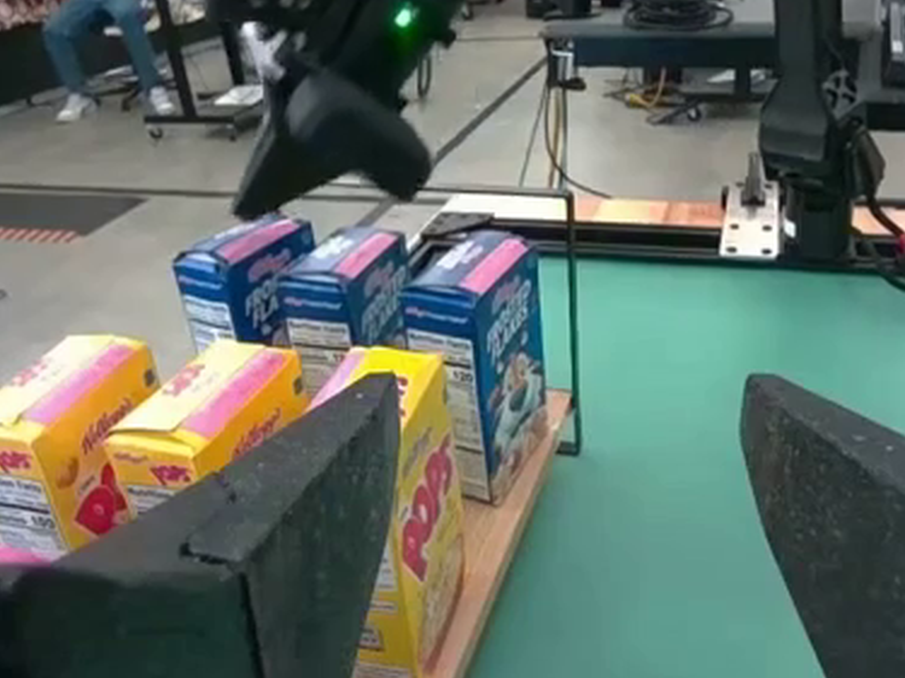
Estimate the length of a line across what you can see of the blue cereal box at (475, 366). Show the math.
Actual size ~ 13.4 cm
Opposite edges: (467, 240), (484, 500)
Size in the image = sqrt((484 - 467)**2 + (500 - 240)**2) = 261 px
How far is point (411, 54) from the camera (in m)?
0.38
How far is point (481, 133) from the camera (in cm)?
408.6
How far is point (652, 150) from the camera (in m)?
3.70
